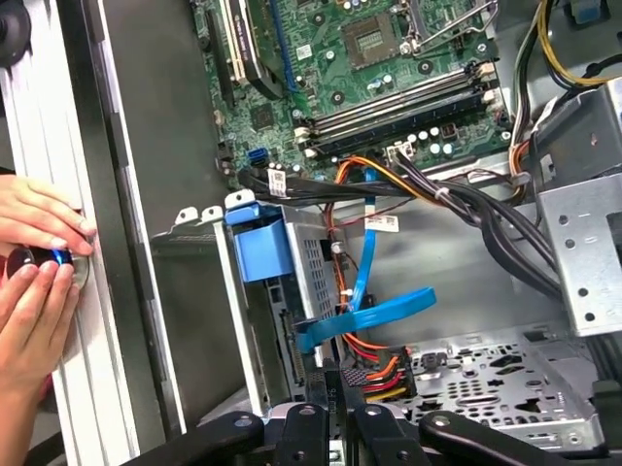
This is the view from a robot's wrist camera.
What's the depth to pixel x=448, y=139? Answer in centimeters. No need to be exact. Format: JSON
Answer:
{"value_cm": 30}
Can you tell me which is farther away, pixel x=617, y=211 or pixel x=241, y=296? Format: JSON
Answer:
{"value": "pixel x=241, y=296"}
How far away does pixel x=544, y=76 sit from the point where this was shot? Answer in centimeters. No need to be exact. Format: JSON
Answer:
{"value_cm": 29}
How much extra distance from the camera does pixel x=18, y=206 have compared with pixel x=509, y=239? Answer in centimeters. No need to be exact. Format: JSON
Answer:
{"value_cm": 22}
